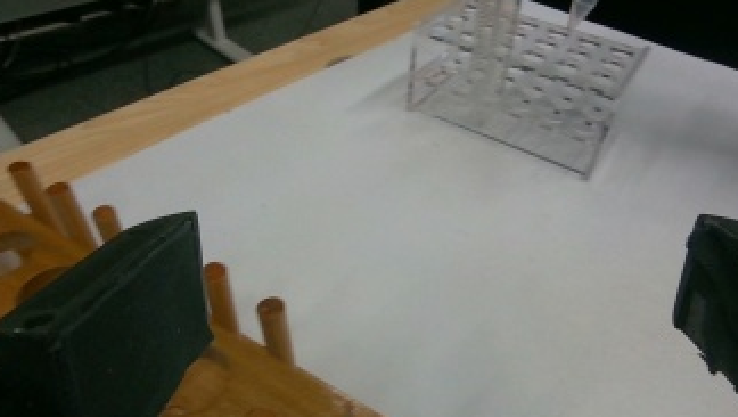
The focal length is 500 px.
estimated 3D distance, pixel (520, 381) to pixel (463, 354): 1.2 in
pixel (686, 395) camera distance: 9.0 in
nearer item, pixel (520, 381) vs pixel (734, 115): pixel (520, 381)
3D distance between pixel (686, 395) and pixel (48, 208): 12.4 in
